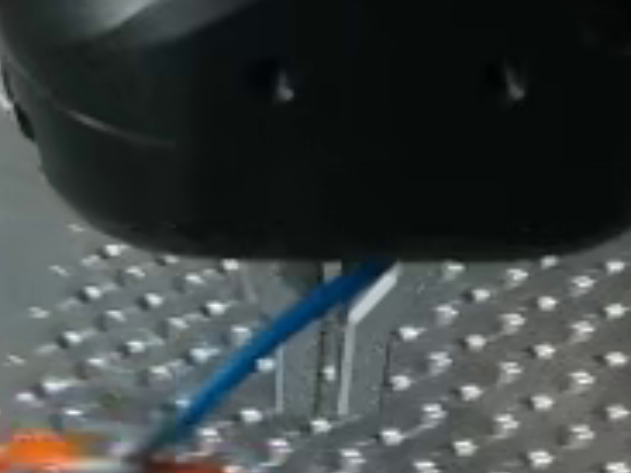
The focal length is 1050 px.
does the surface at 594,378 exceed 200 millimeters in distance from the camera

Yep.

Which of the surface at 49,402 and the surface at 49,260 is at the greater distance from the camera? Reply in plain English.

The surface at 49,260, it's more distant.

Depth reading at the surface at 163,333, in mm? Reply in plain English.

Maybe 311 millimeters.

